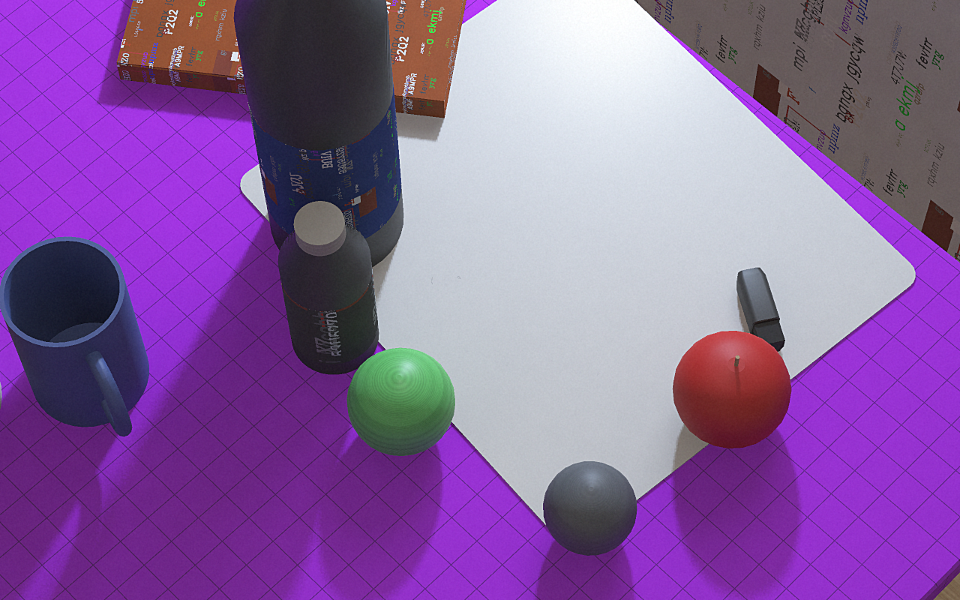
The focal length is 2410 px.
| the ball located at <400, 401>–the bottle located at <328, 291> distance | 8 cm |
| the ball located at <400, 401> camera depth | 145 cm |
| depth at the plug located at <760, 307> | 153 cm |
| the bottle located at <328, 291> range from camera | 144 cm |
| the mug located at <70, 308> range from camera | 153 cm |
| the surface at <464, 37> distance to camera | 165 cm |
